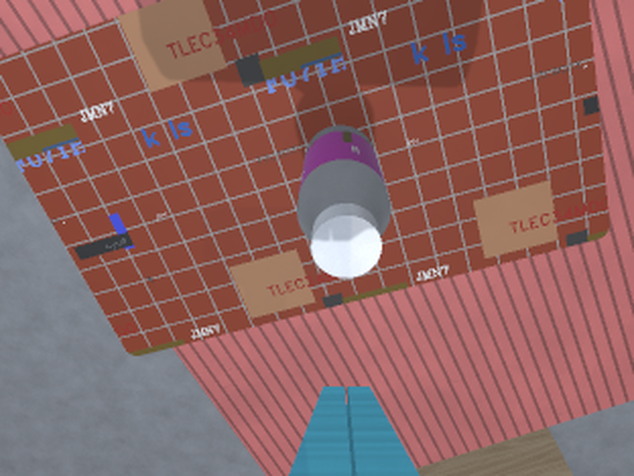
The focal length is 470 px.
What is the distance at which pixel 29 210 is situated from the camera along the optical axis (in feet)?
3.637

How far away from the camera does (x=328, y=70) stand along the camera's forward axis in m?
0.283

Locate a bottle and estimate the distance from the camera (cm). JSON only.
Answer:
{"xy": [342, 202], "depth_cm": 20.9}

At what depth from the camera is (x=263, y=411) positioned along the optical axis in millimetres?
415

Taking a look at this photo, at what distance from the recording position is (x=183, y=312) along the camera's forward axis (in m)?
0.368

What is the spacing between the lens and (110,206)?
329mm

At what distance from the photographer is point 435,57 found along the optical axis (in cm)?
27.8
